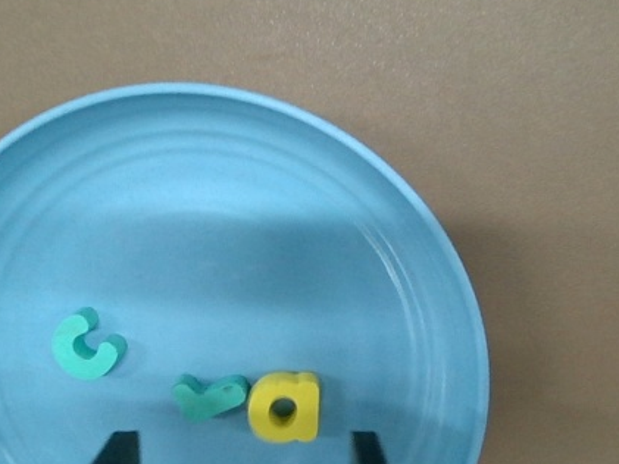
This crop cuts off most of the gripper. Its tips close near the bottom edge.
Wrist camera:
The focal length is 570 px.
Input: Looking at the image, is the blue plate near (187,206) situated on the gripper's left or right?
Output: left
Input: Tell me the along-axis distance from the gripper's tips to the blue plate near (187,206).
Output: about 1.7 inches
